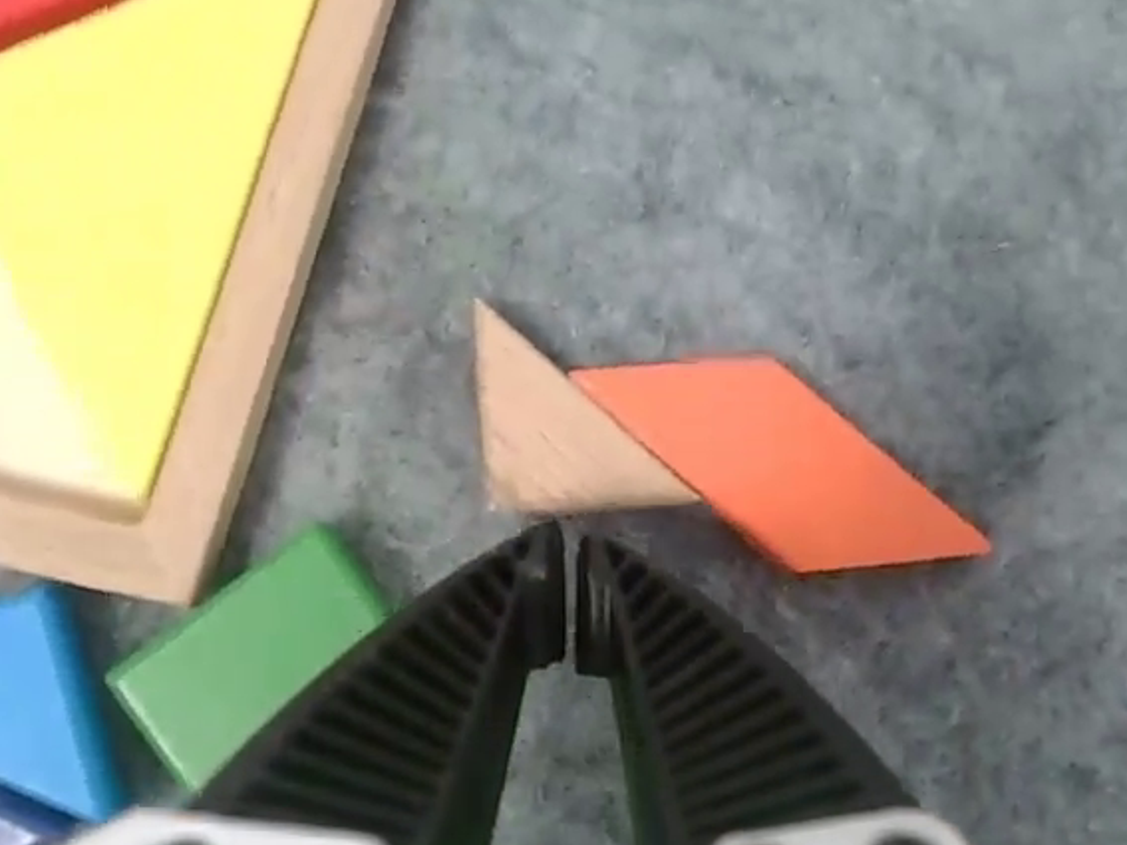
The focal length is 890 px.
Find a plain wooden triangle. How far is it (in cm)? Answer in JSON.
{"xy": [535, 442], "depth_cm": 13.9}
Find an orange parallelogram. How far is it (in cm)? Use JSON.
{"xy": [776, 462], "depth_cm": 14.5}
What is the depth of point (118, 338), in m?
0.137
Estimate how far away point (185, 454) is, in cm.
12.9
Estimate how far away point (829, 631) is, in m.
0.149
